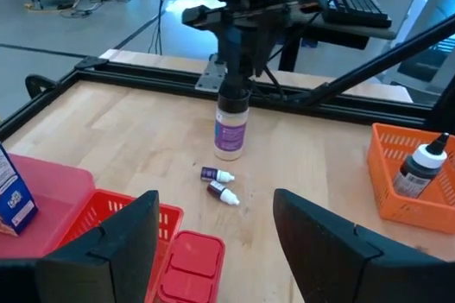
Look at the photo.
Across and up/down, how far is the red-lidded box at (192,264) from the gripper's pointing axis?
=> The in-plane displacement from the gripper axis to the red-lidded box at (192,264) amounts to 0.7 centimetres to the left and 11.8 centimetres down.
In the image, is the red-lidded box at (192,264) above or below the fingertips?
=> The red-lidded box at (192,264) appears below the fingertips in the image.
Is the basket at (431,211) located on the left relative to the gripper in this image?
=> nope
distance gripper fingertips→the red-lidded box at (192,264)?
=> Approximately 15.1 centimetres.
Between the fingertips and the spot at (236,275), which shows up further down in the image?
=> The spot at (236,275) is further down in the image.
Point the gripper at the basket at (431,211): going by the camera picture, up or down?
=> Shift down, then it points at the basket at (431,211).
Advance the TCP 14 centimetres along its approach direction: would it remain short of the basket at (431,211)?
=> yep
